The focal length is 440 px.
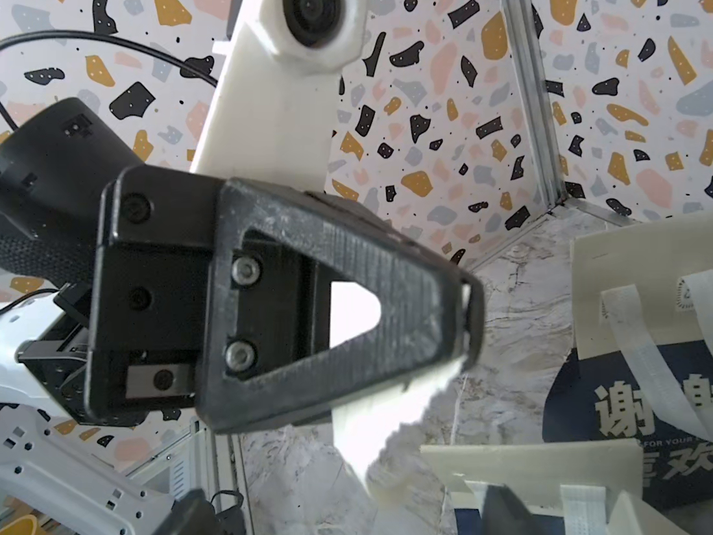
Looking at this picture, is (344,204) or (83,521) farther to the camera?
(83,521)

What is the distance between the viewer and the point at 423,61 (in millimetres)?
706

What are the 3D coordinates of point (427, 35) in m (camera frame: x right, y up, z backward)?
(0.113, 0.345, -0.692)

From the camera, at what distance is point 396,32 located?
67.5 cm

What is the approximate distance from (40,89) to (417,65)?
538 mm

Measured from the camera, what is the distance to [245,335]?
0.116 meters

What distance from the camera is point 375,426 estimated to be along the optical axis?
9.5 cm

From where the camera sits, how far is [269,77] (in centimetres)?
13.9

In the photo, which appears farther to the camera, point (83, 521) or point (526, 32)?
point (526, 32)

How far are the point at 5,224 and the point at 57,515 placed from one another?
34.7 centimetres

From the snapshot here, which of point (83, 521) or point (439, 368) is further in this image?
point (83, 521)

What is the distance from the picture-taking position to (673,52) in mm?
545

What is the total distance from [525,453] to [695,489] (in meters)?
0.275

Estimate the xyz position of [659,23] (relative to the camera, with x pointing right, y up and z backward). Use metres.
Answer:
(0.375, 0.281, -0.543)

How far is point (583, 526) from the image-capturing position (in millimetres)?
288

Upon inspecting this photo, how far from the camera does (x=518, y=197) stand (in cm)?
86.9

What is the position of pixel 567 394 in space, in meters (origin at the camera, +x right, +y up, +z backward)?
(0.184, -0.103, -0.386)

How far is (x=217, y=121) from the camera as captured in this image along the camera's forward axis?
5.35 inches

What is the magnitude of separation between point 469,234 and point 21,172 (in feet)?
2.560

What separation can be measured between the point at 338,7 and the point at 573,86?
2.308 ft

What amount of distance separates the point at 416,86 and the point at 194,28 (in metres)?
0.346

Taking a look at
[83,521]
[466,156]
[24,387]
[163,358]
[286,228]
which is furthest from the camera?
[466,156]

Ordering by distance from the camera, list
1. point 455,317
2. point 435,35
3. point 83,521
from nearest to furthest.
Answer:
point 455,317, point 83,521, point 435,35
